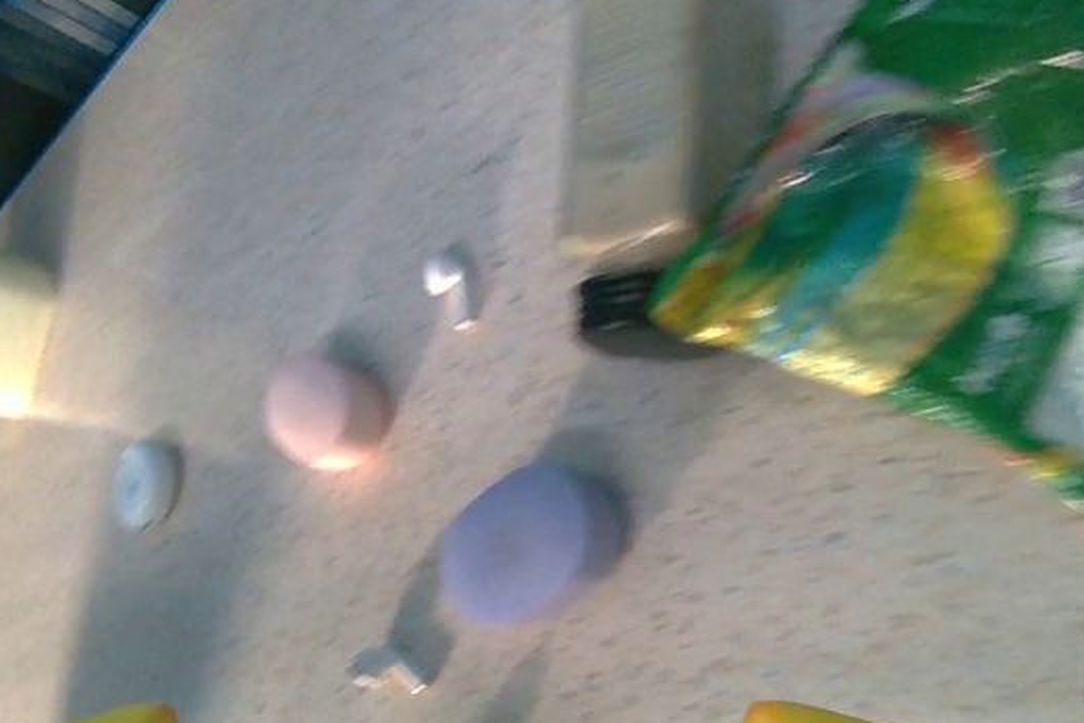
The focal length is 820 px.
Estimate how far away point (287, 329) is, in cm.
39.2
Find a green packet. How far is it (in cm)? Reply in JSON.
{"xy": [860, 248], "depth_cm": 17.6}
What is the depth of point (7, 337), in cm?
60.5
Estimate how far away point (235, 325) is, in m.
0.43
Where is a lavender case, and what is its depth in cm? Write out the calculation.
Pixel: (532, 543)
Edge pixels: (450, 606), (605, 486)
Size in the image = sqrt((605 - 450)^2 + (606 - 486)^2) = 196 px
True size ≈ 6.1 cm
Depth = focal length * true size / size in the image = 820 * 6.1 / 196 = 25.5 cm
